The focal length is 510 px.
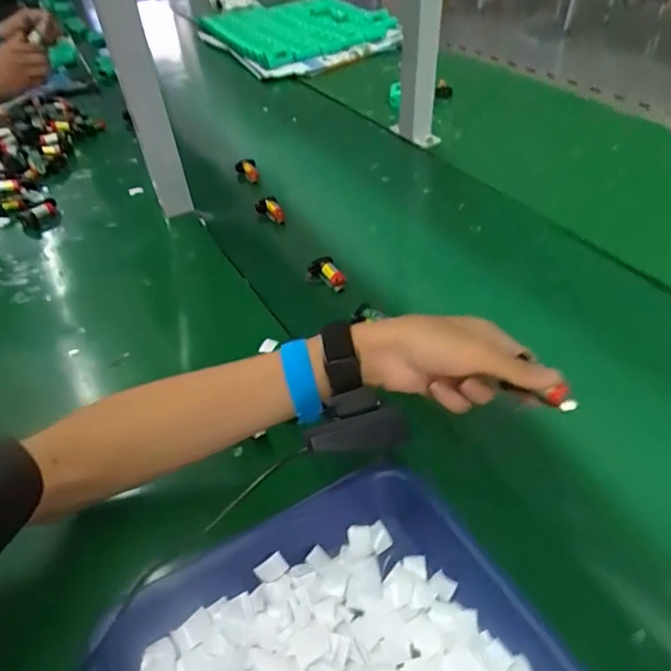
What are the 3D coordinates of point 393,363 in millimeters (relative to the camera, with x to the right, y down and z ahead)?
(41, 20, 363)

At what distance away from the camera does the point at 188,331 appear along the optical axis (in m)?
0.664

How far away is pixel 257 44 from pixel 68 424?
4.525 ft

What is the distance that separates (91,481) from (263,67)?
115.5 cm

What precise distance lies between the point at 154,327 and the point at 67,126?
51.3 centimetres

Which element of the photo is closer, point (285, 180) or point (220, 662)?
point (220, 662)

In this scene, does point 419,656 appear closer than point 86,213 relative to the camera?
Yes

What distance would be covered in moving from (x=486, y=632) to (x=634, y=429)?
0.440 meters

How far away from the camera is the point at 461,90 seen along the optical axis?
1008 millimetres

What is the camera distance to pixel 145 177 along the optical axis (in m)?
0.793

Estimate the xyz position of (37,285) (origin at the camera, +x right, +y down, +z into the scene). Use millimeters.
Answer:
(-360, -61, 618)

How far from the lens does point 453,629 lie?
0.337 m

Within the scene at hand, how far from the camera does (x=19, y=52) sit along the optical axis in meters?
1.044

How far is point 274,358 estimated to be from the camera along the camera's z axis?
1.199 feet

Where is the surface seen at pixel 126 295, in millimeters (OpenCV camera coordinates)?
(-259, -49, 634)

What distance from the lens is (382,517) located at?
15.43 inches

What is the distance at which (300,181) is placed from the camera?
3.541 ft

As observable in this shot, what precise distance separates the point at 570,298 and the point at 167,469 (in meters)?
0.558

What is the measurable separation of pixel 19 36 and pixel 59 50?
117 millimetres

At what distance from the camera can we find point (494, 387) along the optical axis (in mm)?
389

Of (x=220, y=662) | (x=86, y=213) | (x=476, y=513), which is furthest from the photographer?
(x=86, y=213)

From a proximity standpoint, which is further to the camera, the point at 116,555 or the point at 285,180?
the point at 285,180

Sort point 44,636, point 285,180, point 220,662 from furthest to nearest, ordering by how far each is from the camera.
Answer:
point 285,180 > point 44,636 > point 220,662
